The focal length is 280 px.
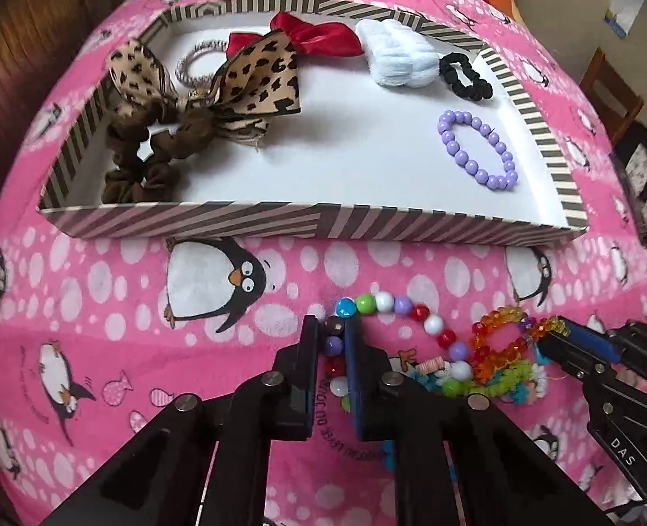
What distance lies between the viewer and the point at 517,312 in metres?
0.138

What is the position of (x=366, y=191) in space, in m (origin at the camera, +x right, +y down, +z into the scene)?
(0.023, -0.039, 0.147)

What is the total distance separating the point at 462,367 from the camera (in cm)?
11.6

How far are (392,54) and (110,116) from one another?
0.657 feet

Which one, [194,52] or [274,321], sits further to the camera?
[194,52]

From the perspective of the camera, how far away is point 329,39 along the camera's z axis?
162 millimetres

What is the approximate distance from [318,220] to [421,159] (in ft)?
0.305

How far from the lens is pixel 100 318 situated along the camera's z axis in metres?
0.109

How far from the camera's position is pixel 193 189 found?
134 millimetres

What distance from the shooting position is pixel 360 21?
17.2 centimetres

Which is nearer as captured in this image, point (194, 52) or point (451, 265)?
point (451, 265)

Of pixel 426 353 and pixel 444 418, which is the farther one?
pixel 426 353

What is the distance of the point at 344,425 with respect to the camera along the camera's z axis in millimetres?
112

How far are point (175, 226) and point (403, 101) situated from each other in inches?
6.87

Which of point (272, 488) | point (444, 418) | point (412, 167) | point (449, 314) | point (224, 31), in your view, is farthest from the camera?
point (224, 31)

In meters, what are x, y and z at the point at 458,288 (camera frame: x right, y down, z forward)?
(0.073, 0.014, 0.139)

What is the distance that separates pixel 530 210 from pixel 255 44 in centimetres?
20.8

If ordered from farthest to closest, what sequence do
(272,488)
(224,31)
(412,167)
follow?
(224,31)
(412,167)
(272,488)

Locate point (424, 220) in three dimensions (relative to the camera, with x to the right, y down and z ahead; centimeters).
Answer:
(4.2, -1.8, 11.1)

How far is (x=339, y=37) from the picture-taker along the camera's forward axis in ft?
0.535

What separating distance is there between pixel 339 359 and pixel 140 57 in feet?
0.680

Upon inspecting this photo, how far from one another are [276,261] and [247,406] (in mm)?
75

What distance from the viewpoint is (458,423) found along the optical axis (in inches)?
2.46
